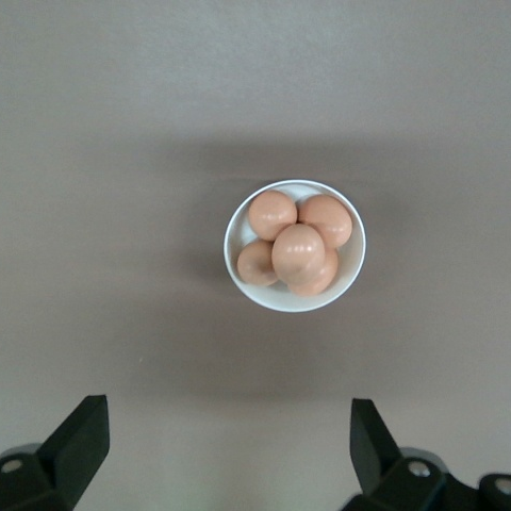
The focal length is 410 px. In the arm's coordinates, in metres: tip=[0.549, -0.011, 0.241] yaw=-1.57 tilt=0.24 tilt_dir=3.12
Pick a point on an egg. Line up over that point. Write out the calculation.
Egg: at (273, 212)
Going straight down, the gripper lands at: (246, 240)
Error right in the image ≈ 0.023 m
Error up in the image ≈ 0.032 m
Image right, in the arm's axes = (cos(yaw), sin(yaw)) = (cos(-1.57), sin(-1.57)) = (0.001, -1.000)
Image up, in the arm's axes = (-sin(yaw), cos(yaw)) = (1.000, 0.001)
Move = error right × image right + error up × image up = 0.023 × (0.001, -1.000) + 0.032 × (1.000, 0.001) = (0.032, -0.023) m
Target = tip + move = (0.549, -0.011) + (0.032, -0.023) = (0.581, -0.034) m
Length of the move = √(0.032² + (-0.023)²) = 0.039 m
Lined up before the move (within 0.02 m)? 0.039 ≥ 0.02, so no
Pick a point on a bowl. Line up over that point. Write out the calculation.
Bowl: at (275, 297)
Going straight down, the gripper lands at: (246, 240)
Error right in the image ≈ 0.025 m
Error up in the image ≈ -0.051 m
Image right, in the arm's axes = (cos(yaw), sin(yaw)) = (cos(-1.57), sin(-1.57)) = (0.001, -1.000)
Image up, in the arm's axes = (-sin(yaw), cos(yaw)) = (1.000, 0.001)
Move = error right × image right + error up × image up = 0.025 × (0.001, -1.000) + (-0.051) × (1.000, 0.001) = (-0.051, -0.025) m
Target = tip + move = (0.549, -0.011) + (-0.051, -0.025) = (0.498, -0.036) m
Length of the move = √((-0.051)² + (-0.025)²) = 0.057 m
Lined up before the move (within 0.02 m)? 0.057 ≥ 0.02, so no
